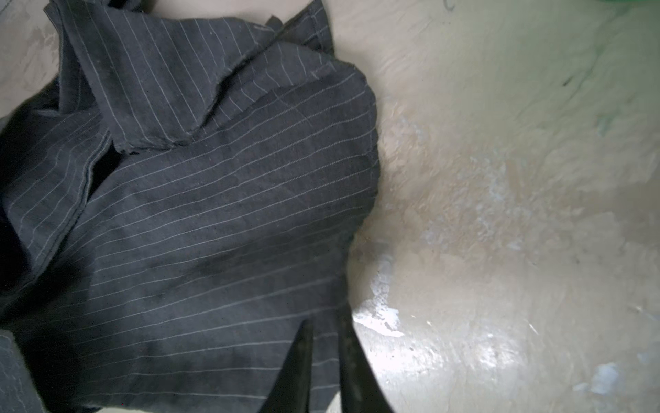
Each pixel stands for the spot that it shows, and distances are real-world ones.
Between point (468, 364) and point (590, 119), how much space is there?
13.8 cm

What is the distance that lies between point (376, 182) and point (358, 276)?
0.197 feet

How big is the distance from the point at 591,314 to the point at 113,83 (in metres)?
0.323

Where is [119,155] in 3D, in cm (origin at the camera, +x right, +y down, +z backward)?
(-18.4, -4.0, -20.6)

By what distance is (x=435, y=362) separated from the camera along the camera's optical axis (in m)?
0.140

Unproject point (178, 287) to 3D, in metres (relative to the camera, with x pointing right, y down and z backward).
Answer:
(-0.117, 0.062, -0.184)

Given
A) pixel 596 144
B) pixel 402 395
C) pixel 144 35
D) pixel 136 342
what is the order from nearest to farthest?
pixel 596 144 → pixel 402 395 → pixel 144 35 → pixel 136 342

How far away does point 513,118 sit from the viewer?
0.421 feet

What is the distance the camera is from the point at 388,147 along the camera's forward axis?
0.150 meters

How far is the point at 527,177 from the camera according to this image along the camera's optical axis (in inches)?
4.97

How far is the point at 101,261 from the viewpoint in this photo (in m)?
0.218

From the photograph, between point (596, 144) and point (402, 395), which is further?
point (402, 395)

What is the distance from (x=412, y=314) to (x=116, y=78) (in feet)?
0.845

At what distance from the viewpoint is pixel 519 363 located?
0.126 meters

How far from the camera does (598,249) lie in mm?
116

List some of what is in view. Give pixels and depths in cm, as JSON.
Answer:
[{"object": "shirt", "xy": [196, 214], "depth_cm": 18.5}]

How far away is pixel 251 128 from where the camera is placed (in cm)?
16.9

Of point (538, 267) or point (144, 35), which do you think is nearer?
point (538, 267)
